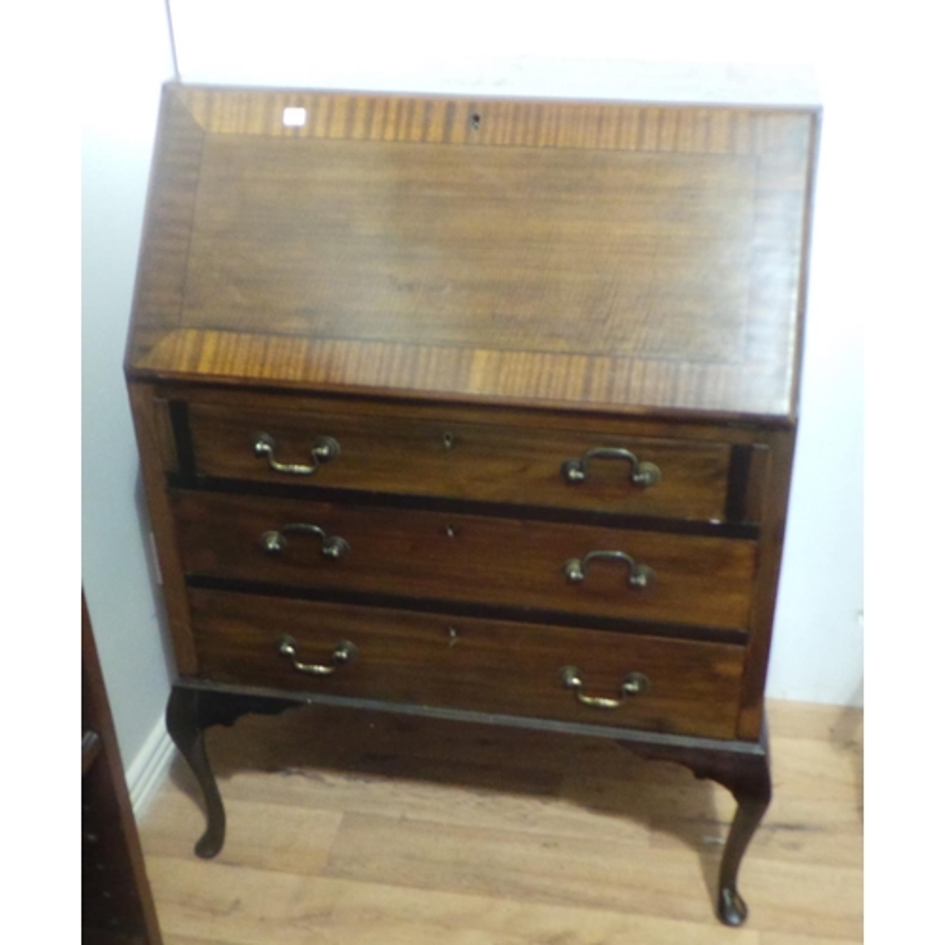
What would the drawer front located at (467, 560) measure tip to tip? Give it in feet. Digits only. 2.2
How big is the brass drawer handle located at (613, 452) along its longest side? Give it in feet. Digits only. 0.4
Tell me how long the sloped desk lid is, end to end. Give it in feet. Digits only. 2.5
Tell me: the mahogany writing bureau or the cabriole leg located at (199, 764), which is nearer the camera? mahogany writing bureau
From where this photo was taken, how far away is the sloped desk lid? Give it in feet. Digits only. 5.8
